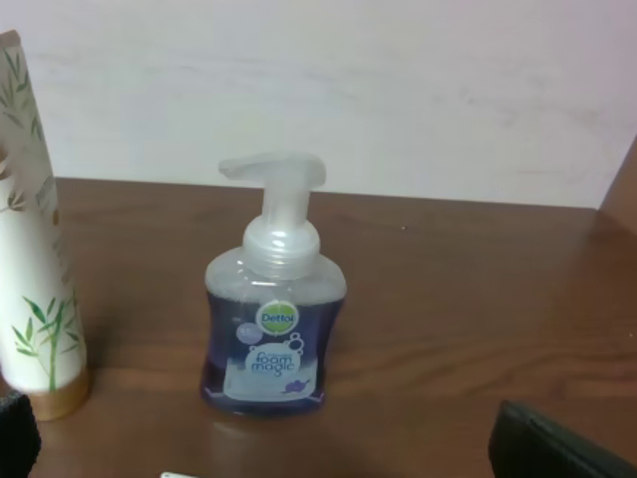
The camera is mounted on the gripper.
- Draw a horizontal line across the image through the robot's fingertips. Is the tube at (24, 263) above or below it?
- Above
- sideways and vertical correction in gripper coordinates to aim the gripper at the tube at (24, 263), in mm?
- Left 116 mm; down 27 mm
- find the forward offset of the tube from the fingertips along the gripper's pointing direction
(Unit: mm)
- 140 mm
